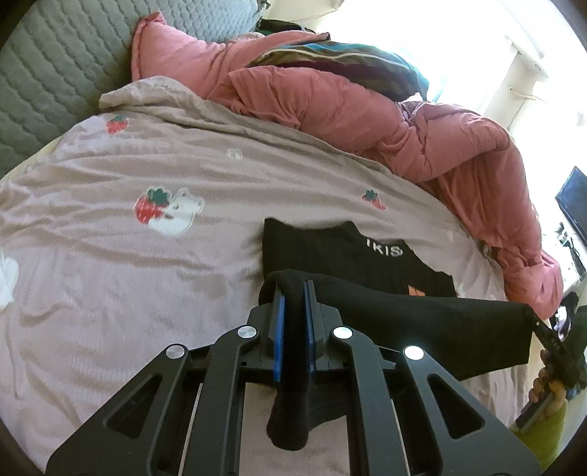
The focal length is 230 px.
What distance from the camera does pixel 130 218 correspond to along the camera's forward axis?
0.238 metres

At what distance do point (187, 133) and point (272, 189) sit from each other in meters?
0.225

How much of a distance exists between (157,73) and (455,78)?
3.660 metres

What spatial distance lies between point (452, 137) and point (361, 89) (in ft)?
0.929

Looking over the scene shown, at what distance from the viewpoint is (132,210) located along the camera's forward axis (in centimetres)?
24.5

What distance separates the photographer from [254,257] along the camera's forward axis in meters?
0.284

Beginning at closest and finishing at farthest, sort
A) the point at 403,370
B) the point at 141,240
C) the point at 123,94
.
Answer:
the point at 403,370
the point at 141,240
the point at 123,94

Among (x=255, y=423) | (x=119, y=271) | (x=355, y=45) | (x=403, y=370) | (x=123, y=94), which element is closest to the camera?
(x=403, y=370)

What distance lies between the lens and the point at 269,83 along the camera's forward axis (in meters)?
0.425

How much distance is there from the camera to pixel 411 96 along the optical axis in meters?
0.590

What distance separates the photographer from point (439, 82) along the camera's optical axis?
2.263 m

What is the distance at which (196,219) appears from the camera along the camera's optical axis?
28.6 centimetres

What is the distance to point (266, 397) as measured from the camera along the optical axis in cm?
17.5

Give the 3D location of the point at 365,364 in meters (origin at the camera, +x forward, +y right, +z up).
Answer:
(0.061, 0.022, -0.039)

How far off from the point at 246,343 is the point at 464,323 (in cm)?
16.5

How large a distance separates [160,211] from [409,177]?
597mm

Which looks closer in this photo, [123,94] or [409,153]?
[123,94]

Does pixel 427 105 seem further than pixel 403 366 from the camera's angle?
Yes

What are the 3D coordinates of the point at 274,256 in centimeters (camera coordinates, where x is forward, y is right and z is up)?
(27.9, -2.2, -2.2)

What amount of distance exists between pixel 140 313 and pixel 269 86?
48.6 centimetres

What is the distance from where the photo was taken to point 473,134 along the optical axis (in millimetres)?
423

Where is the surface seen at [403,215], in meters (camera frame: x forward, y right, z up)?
(0.515, 0.269, 0.054)

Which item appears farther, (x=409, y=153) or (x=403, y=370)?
(x=409, y=153)
